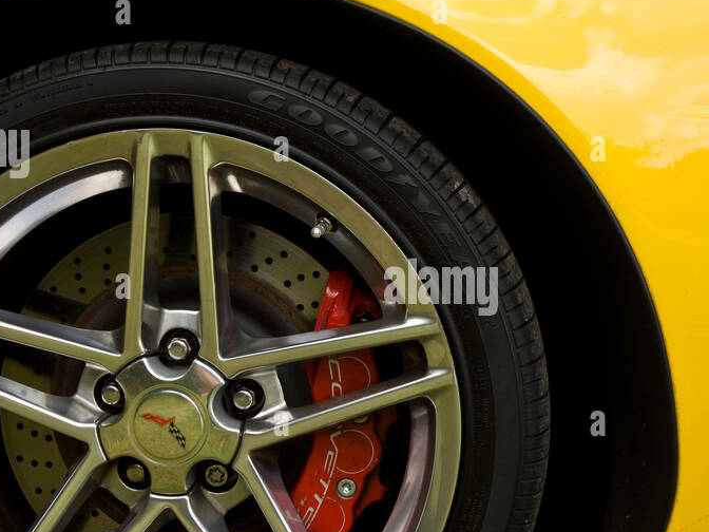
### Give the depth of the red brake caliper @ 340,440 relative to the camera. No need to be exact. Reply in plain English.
The red brake caliper @ 340,440 lies at roughly 113 centimeters from the camera.

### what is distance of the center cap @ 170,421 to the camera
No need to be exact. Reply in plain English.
In this image, the depth of the center cap @ 170,421 is roughly 105 centimeters.

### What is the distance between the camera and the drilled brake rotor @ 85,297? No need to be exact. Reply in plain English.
From the viewpoint of this photo, the drilled brake rotor @ 85,297 is 116 centimeters away.

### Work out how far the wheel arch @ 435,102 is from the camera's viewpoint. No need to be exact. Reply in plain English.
The distance from the camera to the wheel arch @ 435,102 comes out to 110 centimeters.

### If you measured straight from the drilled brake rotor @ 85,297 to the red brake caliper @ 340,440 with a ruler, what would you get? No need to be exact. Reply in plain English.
Measured point to point, the drilled brake rotor @ 85,297 and the red brake caliper @ 340,440 are 27 centimeters apart.

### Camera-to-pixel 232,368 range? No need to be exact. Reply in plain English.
The distance from the camera to pixel 232,368 comes out to 104 centimeters.

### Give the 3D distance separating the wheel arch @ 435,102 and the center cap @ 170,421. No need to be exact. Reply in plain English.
The direct distance between the wheel arch @ 435,102 and the center cap @ 170,421 works out to 35 centimeters.

